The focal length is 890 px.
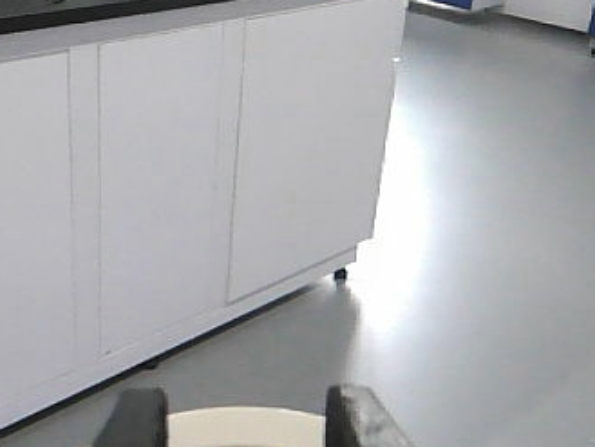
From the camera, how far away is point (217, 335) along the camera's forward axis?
1997 millimetres

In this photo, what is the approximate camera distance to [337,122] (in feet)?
6.550

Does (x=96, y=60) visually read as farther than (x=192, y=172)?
No

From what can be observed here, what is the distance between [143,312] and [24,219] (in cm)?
38.3

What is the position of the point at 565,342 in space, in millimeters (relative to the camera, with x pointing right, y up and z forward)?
(616, -277, 2119)

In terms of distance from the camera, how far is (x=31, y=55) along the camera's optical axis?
53.28 inches

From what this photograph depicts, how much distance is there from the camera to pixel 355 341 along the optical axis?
2040 mm

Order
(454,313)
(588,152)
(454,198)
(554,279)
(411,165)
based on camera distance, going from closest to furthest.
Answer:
(454,313) < (554,279) < (454,198) < (411,165) < (588,152)

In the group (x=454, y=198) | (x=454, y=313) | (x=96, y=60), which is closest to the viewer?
(x=96, y=60)

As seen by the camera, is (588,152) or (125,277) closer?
(125,277)

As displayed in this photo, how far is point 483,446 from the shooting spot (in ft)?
5.739

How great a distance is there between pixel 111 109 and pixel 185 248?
37.9cm

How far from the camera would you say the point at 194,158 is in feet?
5.588

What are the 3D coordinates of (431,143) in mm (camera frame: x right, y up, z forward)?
(483, 289, 3289)

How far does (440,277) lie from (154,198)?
3.152 feet

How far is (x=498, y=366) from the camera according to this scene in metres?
1.999

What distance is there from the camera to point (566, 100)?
3918 mm

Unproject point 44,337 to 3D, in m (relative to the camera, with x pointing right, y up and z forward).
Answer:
(-0.457, -0.206, 1.588)

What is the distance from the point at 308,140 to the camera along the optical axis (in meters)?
1.945

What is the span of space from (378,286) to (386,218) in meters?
0.430

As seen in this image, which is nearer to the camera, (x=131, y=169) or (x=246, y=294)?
(x=131, y=169)

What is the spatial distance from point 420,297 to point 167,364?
0.697 meters

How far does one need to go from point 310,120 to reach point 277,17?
0.890 feet
